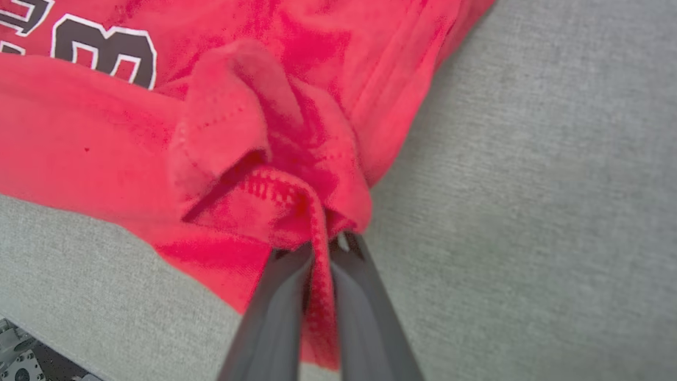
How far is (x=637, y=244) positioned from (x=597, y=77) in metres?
0.066

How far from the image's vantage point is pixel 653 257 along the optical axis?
0.136m

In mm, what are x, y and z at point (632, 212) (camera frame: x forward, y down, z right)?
(139, 8, 109)

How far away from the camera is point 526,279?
143 mm

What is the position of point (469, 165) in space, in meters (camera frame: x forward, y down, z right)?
(0.150, -0.010, 0.053)

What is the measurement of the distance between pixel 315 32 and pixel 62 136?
0.122m

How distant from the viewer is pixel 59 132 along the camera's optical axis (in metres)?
0.151

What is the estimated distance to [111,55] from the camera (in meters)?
0.174

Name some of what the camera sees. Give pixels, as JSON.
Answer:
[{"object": "red hem", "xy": [257, 135]}]

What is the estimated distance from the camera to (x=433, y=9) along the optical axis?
0.495 feet

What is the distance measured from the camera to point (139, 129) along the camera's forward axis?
14.7 centimetres

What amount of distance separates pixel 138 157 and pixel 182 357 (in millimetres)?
101

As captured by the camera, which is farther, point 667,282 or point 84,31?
point 84,31

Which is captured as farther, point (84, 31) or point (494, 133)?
point (84, 31)

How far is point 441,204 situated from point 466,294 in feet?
0.120

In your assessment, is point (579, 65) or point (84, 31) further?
point (84, 31)

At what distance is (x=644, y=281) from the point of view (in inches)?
5.35

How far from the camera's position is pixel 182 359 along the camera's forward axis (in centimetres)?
17.3
